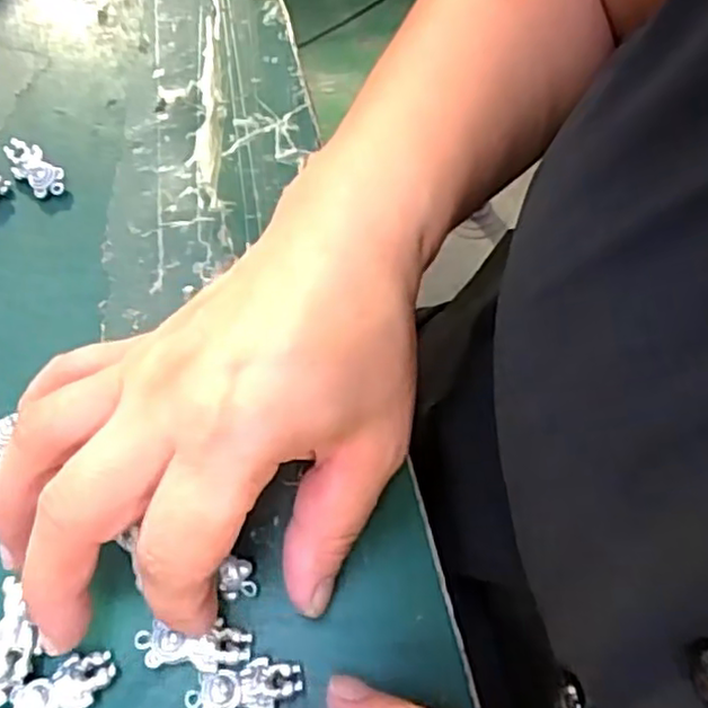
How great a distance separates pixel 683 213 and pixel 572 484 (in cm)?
6.3

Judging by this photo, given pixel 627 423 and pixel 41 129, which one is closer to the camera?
pixel 627 423

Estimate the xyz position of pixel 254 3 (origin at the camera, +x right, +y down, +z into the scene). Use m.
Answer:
(-0.048, -0.170, 0.342)

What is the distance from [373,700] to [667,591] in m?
0.087

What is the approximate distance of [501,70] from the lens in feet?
0.842

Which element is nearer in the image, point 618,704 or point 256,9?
point 618,704

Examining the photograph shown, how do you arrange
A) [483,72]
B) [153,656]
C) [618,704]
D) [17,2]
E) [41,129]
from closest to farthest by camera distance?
[618,704]
[153,656]
[483,72]
[41,129]
[17,2]

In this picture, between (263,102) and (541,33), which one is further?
(263,102)

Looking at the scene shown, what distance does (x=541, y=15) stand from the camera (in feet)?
0.876

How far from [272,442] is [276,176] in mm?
150

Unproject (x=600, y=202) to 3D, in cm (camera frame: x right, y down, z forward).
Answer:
(5.8, -3.6, 17.7)

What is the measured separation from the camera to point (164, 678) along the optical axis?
0.710 feet

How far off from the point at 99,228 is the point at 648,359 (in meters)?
0.209

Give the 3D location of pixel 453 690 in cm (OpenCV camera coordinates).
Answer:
(2.8, 9.6, 22.2)

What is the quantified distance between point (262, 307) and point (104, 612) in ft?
0.350

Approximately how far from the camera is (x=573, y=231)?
18.2 cm

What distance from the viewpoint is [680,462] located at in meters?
0.150

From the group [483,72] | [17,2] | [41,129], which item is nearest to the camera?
[483,72]

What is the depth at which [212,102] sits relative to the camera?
314 mm

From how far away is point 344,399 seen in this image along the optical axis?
193 mm

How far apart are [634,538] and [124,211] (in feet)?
0.716

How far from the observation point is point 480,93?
0.252 metres

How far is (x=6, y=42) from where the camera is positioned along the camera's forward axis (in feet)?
1.067
